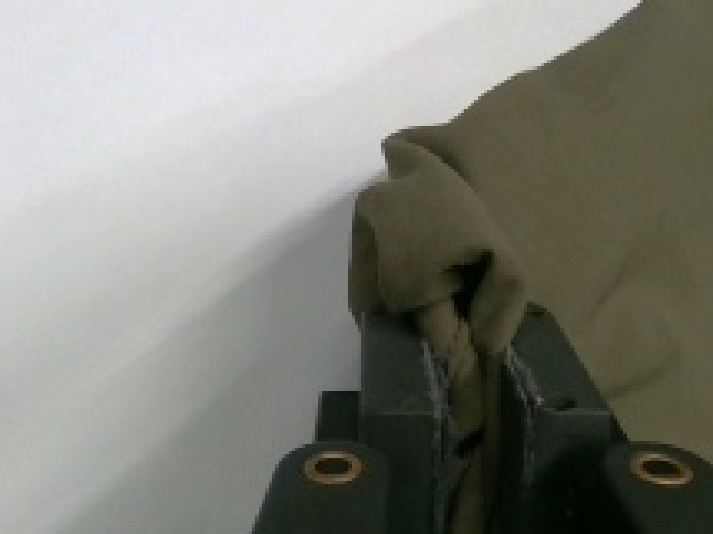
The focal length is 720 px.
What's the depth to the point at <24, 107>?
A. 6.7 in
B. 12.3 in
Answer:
A
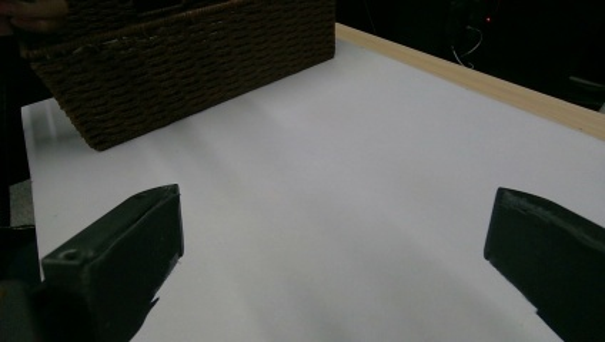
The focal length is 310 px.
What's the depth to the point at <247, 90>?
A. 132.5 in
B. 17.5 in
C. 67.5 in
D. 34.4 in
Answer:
B
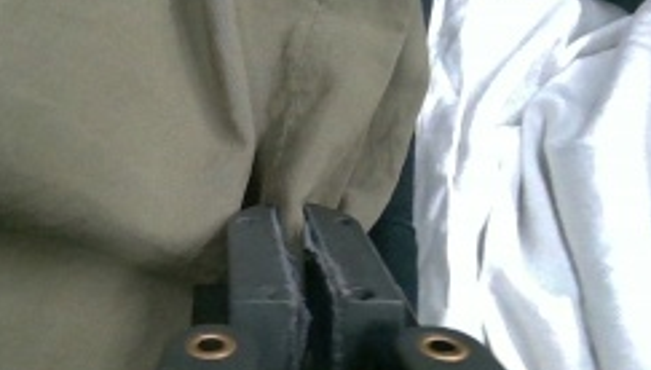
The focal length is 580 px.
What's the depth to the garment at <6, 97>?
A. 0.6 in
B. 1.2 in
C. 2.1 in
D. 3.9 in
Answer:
D
